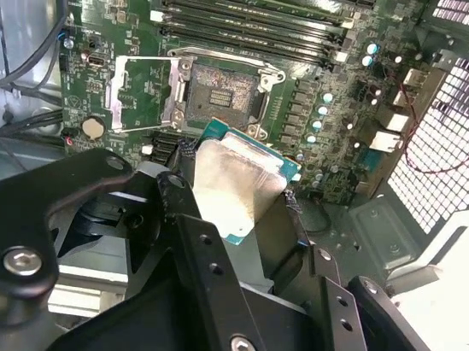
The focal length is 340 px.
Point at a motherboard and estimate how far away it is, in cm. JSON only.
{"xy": [300, 74], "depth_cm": 29.2}
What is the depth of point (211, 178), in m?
0.14
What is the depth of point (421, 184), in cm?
26.4
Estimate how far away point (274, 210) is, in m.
0.15
